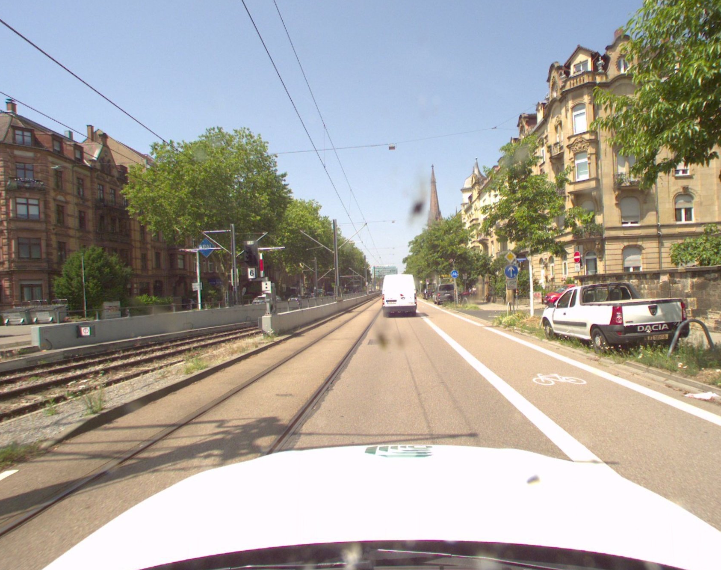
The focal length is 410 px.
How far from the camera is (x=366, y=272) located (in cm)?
6621

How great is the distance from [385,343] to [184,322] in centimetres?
1660

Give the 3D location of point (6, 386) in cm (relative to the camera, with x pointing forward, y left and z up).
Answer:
(1001, 789, -225)

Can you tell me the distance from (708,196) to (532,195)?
82.4 feet

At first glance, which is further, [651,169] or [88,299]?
[88,299]

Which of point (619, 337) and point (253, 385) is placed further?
point (619, 337)

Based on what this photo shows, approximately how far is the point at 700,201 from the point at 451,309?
20.3 meters

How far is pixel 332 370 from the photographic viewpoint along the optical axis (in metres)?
8.19

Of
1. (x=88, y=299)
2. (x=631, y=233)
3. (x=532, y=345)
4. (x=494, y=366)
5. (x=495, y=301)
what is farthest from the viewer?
(x=88, y=299)

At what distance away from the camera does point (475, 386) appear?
6.37m

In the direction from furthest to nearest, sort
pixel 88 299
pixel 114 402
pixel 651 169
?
pixel 88 299 → pixel 651 169 → pixel 114 402

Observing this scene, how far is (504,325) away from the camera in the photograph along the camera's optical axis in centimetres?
1593

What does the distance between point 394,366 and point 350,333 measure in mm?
6789

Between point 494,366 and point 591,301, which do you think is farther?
point 591,301

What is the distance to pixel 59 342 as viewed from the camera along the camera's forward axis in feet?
52.2

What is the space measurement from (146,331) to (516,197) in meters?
18.1

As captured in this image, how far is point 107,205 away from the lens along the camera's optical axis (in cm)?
4907

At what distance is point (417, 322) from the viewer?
19.9 meters

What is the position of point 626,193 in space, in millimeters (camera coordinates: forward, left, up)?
(29570, -20059, 6740)

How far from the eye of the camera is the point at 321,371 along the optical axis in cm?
807

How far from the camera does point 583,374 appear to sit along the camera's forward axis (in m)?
6.94

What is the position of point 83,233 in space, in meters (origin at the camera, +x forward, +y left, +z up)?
(45.60, 28.45, 5.28)

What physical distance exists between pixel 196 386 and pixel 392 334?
825 cm
